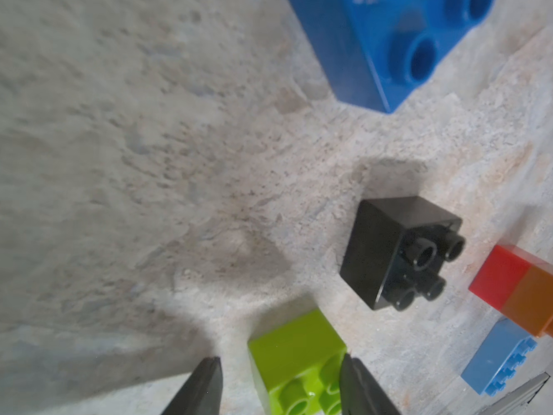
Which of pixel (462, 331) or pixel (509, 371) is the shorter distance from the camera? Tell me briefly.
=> Pixel (462, 331) is closer.
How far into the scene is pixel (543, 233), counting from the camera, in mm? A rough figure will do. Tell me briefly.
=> The depth is 188 millimeters.
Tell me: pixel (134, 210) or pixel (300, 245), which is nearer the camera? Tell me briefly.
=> The nearer one is pixel (134, 210).
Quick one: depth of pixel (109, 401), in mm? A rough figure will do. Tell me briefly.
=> Depth: 83 millimeters.
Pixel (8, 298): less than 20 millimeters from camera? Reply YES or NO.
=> NO
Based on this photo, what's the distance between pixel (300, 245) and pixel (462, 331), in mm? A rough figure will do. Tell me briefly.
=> ~184 millimeters
